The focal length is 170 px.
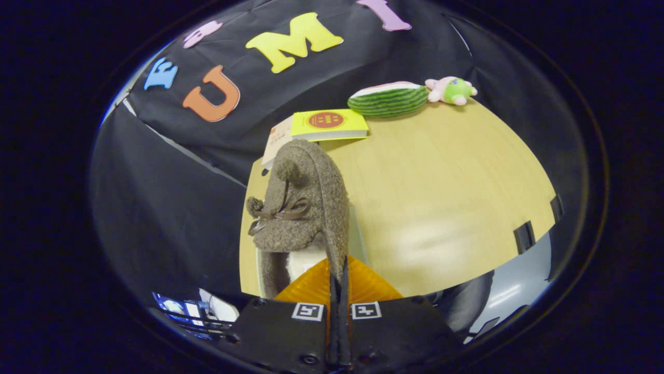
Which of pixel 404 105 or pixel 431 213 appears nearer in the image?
pixel 431 213

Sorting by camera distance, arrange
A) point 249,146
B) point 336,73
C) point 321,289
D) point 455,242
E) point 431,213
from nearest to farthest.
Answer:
point 321,289
point 455,242
point 431,213
point 336,73
point 249,146

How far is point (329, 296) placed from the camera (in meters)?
0.086

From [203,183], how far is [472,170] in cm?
127.9

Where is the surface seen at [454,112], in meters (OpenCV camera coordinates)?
(0.443, -0.352, 0.457)

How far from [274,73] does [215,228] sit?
3.407 ft

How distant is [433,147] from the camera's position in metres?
0.435

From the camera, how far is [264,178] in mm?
789

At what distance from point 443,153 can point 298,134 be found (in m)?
0.462

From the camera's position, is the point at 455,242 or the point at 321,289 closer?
the point at 321,289

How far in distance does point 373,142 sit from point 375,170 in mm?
148

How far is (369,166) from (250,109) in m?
0.698

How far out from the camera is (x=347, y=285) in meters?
0.097

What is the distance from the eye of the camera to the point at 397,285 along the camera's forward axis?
0.301 metres

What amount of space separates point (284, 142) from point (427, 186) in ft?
1.710

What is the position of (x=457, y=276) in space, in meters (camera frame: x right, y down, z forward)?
(0.246, 0.193, 0.243)

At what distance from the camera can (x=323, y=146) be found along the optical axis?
0.698 meters

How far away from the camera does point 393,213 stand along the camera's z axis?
15.73 inches

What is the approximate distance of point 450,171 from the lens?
14.66 inches

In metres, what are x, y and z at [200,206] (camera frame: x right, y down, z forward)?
(-0.826, 0.088, 0.780)

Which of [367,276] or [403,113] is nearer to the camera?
[367,276]

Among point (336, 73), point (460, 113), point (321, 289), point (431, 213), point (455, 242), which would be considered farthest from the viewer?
point (336, 73)

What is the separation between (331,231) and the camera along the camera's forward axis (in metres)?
0.133
